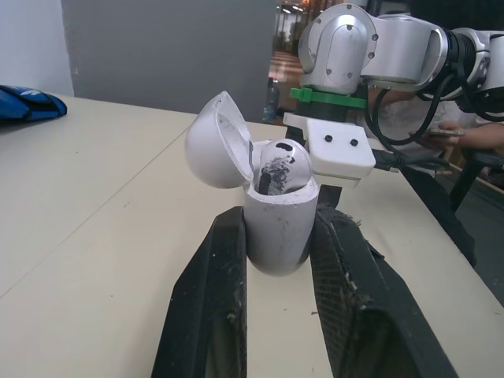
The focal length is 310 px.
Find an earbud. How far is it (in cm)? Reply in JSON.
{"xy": [286, 163], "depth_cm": 7.9}
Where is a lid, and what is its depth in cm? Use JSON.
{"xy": [219, 147], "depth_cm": 7.3}
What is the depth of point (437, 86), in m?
0.28
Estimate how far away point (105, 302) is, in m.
0.22
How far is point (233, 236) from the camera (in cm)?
7.4
